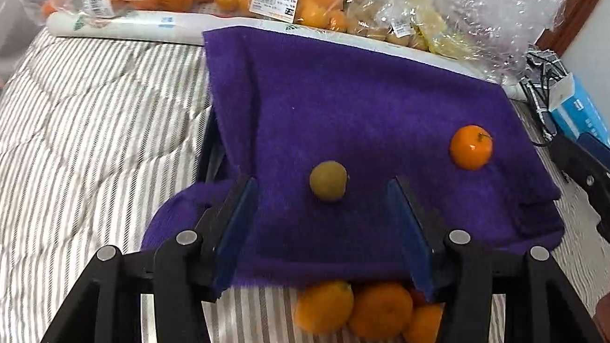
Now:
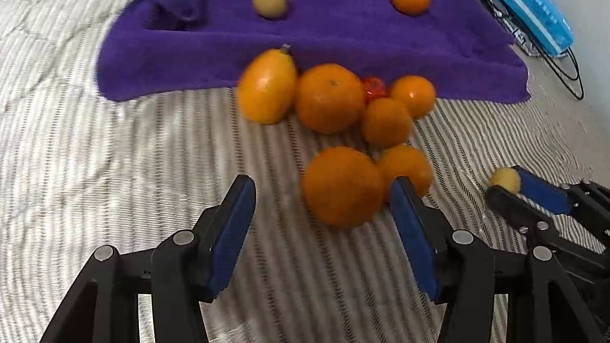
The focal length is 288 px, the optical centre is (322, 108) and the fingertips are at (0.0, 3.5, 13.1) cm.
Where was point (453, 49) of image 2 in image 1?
[504, 217]
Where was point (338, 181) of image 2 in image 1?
out of view
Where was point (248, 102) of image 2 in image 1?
[306, 324]
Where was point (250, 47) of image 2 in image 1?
[310, 278]
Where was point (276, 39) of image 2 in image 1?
[337, 272]
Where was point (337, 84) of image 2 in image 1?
[390, 310]
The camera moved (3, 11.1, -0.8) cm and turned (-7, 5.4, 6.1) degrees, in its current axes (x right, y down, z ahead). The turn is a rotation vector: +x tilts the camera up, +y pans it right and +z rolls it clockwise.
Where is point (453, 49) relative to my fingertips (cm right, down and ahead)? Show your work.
In image 1: (504, 217)
Lens distortion: too large to triangulate
Depth ≈ 26.9 cm
Right of the camera ≈ 13.3 cm
Down from the camera ≈ -6.0 cm
From the fingertips = (right, down, depth) - fingertips = (13.3, -6.0, 26.9) - (0.0, 3.5, 13.1) = (13.3, -9.5, 13.8) cm
Between the fingers? no
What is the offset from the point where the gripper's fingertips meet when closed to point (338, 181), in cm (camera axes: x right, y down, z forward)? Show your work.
In image 1: out of view, so can't triangulate
Depth ≈ 12.4 cm
Right of the camera = (x - centre x) · depth / focal length = (338 - 322) · 12.4 / 288 = 0.7 cm
Down from the camera = (y - centre y) · depth / focal length = (181 - 108) · 12.4 / 288 = 3.1 cm
From the fingertips = (right, down, depth) - fingertips = (0.7, 3.1, 12.4) - (0.0, 3.5, 13.1) = (0.7, -0.4, -0.7) cm
Between the fingers? yes
